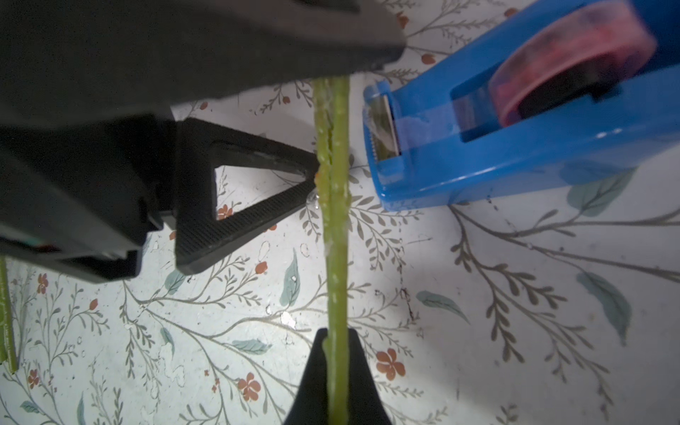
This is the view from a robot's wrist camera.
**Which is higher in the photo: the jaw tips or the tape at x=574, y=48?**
the tape at x=574, y=48

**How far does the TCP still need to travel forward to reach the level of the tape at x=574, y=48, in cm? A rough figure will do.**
2 centimeters

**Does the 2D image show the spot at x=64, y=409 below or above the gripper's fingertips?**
below

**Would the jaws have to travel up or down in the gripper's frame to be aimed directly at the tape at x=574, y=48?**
up

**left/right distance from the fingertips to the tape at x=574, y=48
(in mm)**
right: 70 millimeters

